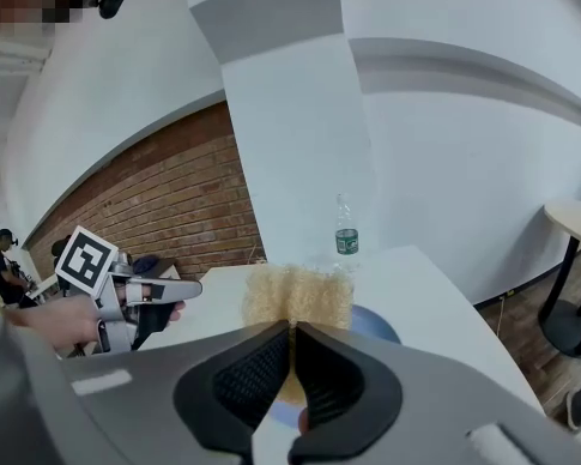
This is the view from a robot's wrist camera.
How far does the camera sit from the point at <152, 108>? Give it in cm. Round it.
56
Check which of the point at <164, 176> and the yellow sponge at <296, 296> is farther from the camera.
point at <164, 176>
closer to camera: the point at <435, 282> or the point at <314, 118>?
point at <435, 282>
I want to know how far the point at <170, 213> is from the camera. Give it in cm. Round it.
88
